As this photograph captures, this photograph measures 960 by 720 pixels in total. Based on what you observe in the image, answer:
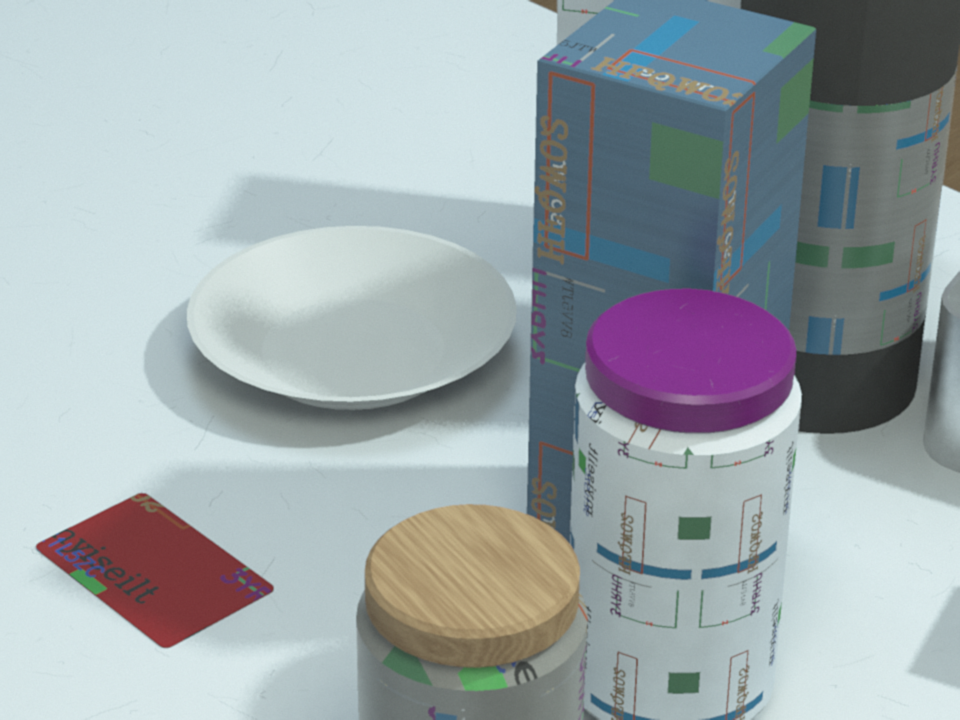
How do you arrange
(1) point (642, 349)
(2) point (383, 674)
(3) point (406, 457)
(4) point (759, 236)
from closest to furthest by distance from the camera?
(2) point (383, 674) → (1) point (642, 349) → (4) point (759, 236) → (3) point (406, 457)

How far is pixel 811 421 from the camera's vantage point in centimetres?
105.9

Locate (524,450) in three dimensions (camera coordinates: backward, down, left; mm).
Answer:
(-1050, 38, -19)

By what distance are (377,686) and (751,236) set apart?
0.22m

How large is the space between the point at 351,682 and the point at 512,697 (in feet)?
0.55

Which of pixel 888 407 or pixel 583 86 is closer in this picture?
pixel 583 86

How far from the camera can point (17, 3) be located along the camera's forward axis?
1407mm

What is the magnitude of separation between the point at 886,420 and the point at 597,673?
237 millimetres

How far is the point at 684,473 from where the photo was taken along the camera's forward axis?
2.714 feet

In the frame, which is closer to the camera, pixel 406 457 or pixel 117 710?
pixel 117 710

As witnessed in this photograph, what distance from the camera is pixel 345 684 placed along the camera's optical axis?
0.93 m

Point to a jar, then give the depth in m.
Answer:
(683,504), 0.834 m

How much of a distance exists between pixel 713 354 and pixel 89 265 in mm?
425

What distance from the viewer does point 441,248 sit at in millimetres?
1144

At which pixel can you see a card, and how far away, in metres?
[154,569], 0.979 metres

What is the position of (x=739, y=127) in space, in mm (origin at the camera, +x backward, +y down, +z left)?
(-854, -79, -88)

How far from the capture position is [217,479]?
1031 millimetres

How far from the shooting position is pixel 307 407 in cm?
107.5

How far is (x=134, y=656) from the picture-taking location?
93.7 cm
